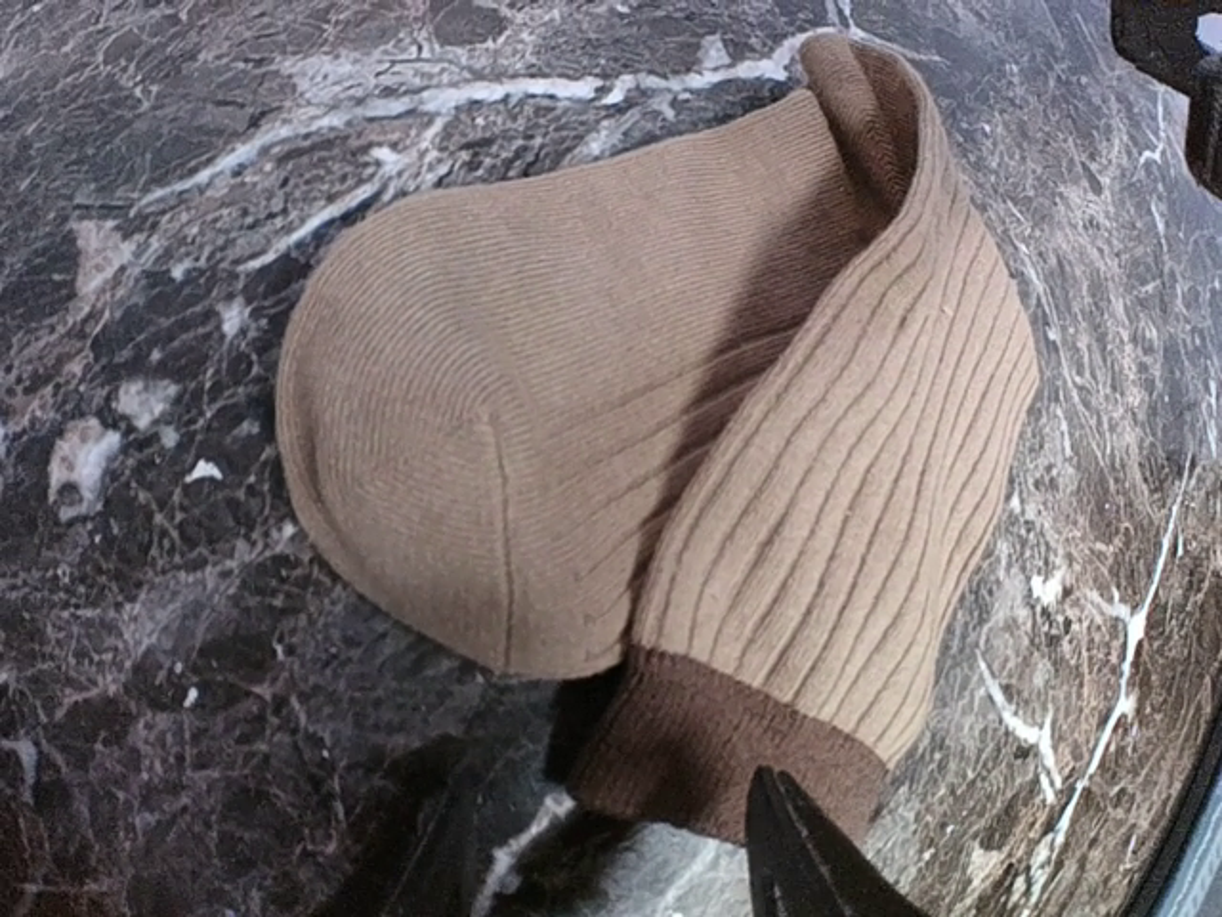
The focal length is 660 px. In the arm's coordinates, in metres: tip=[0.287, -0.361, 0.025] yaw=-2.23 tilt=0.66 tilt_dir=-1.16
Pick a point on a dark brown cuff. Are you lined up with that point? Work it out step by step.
Dark brown cuff: at (676, 749)
Spot straight below the gripper: (592, 788)
Error right in the picture ≈ 0.014 m
Error up in the picture ≈ 0.005 m
Picture right, in the arm's axes = (cos(yaw), sin(yaw)) = (cos(-2.23), sin(-2.23)) = (-0.612, -0.790)
Picture up, in the arm's axes = (-sin(yaw), cos(yaw)) = (0.790, -0.612)
Move = error right × picture right + error up × picture up = 0.014 × (-0.612, -0.790) + 0.005 × (0.790, -0.612) = (-0.005, -0.014) m
Target = tip + move = (0.287, -0.361) + (-0.005, -0.014) = (0.282, -0.375) m
Length of the move = √((-0.005)² + (-0.014)²) = 0.015 m
Lined up (within 0.02 m)? 0.015 < 0.02, so yes
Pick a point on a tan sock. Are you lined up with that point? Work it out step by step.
Tan sock: at (520, 362)
Spot straight below the gripper: (592, 788)
Error right in the picture ≈ -0.012 m
Error up in the picture ≈ 0.068 m
Picture right, in the arm's axes = (cos(yaw), sin(yaw)) = (cos(-2.23), sin(-2.23)) = (-0.612, -0.790)
Picture up, in the arm's axes = (-sin(yaw), cos(yaw)) = (0.790, -0.612)
Move = error right × picture right + error up × picture up = -0.012 × (-0.612, -0.790) + 0.068 × (0.790, -0.612) = (0.061, -0.032) m
Target = tip + move = (0.287, -0.361) + (0.061, -0.032) = (0.348, -0.393) m
Length of the move = √(0.061² + (-0.032)²) = 0.069 m
Lined up (within 0.02 m)? 0.069 ≥ 0.02, so no
